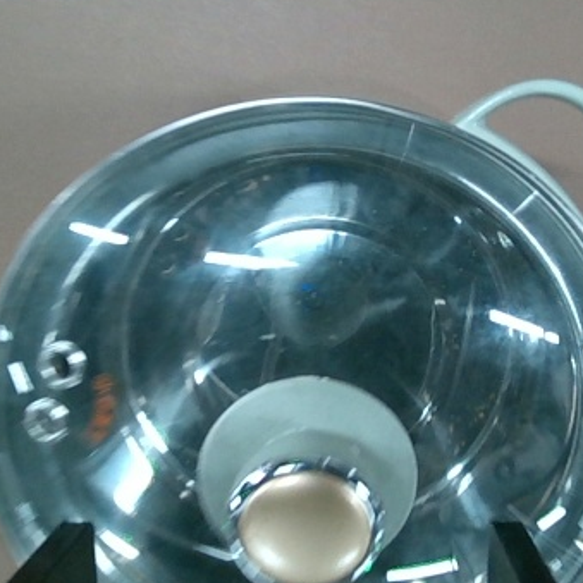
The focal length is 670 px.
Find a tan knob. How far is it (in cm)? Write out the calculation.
Pixel: (305, 527)
Endpoints: (238, 527), (372, 527)
Size in the image = 372 - 238 = 134 px
Real size: about 3.6 cm
Depth = focal length * real size / size in the image = 670 * 3.6 / 134 = 18.0 cm
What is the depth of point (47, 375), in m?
0.248
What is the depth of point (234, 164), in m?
0.233
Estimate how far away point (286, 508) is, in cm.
17.7
